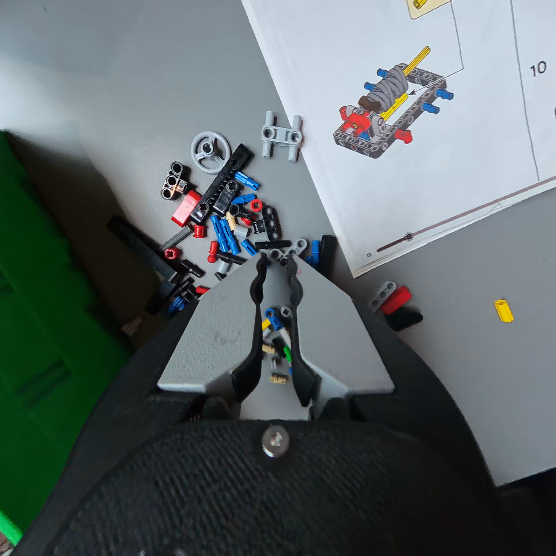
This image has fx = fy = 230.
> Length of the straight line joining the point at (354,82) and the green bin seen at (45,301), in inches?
That's roughly 8.2 inches.
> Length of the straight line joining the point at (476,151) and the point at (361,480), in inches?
That's roughly 7.6 inches.
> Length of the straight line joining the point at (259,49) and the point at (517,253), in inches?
That's roughly 8.6 inches.
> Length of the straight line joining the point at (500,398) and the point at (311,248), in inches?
That's roughly 8.4 inches.
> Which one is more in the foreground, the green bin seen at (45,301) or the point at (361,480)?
Going with the point at (361,480).
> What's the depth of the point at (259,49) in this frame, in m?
0.132 metres.
